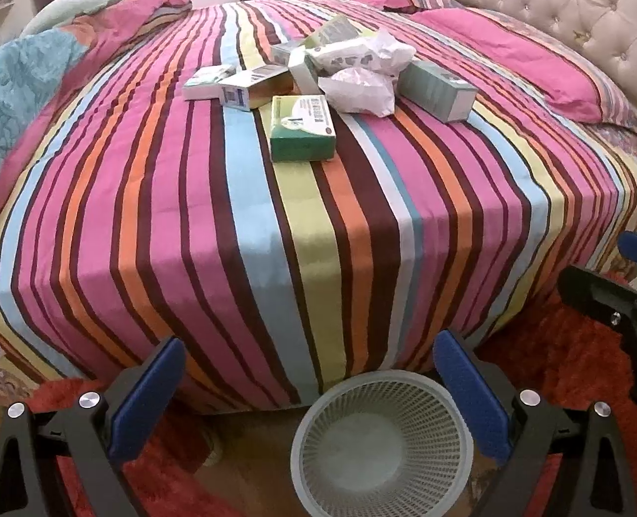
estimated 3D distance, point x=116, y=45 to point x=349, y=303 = 81 centimeters
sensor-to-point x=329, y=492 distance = 40 centimeters
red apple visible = false
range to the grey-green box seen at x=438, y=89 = 28 centimeters
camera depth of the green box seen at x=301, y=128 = 23 centimeters
